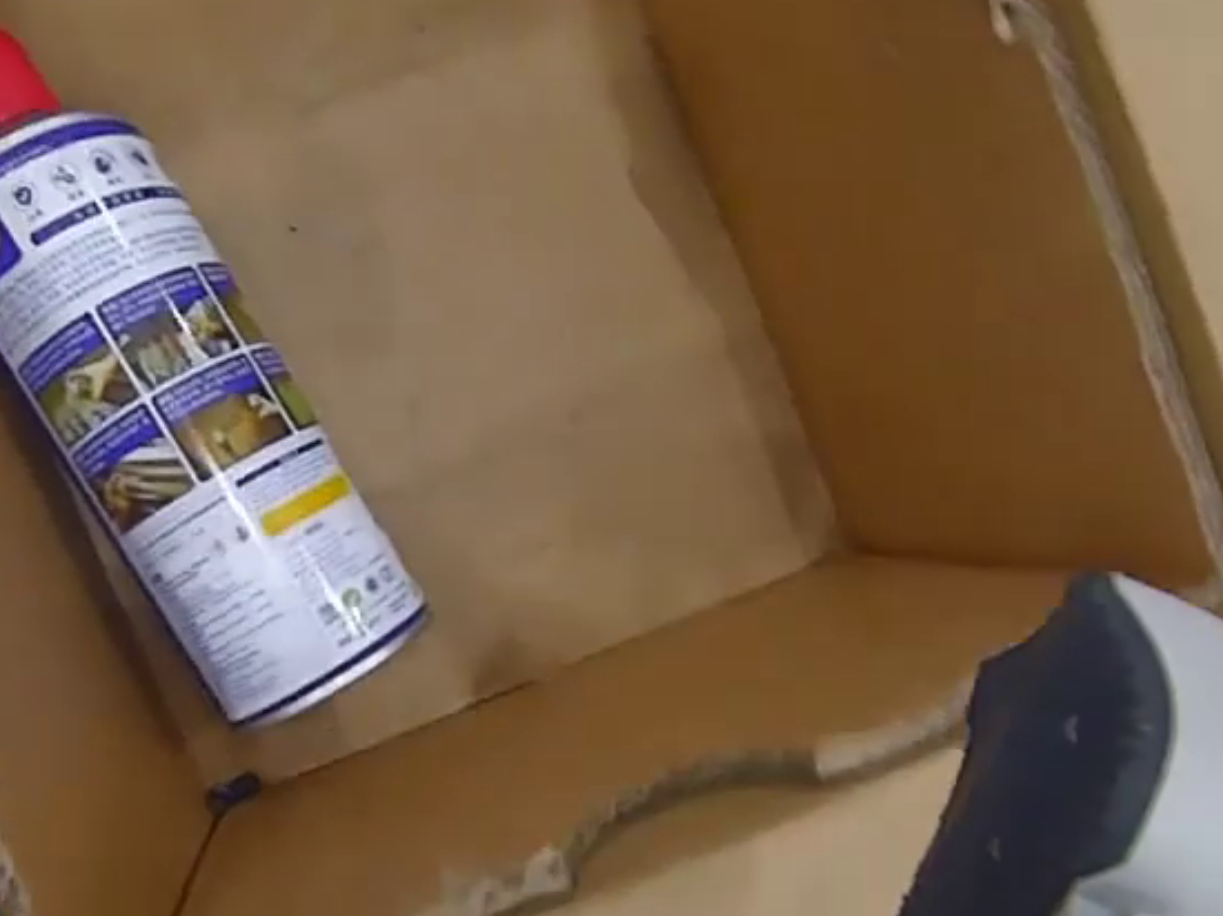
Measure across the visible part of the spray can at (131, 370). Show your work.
Real size: about 5.8 cm
Edges: (44, 425), (244, 300)
Apparent size = sqrt((244 - 44)^2 + (425 - 300)^2) = 236 px
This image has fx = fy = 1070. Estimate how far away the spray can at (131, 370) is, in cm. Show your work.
Distance = focal length * real size / apparent size = 1070 * 5.8 / 236 = 26.3 cm
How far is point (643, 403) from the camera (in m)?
0.331
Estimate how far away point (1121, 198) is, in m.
0.185
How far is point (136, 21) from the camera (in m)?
0.311
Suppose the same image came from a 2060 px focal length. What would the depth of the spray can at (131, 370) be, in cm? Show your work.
Distance = focal length * real size / apparent size = 2060 * 5.8 / 236 = 50.6 cm
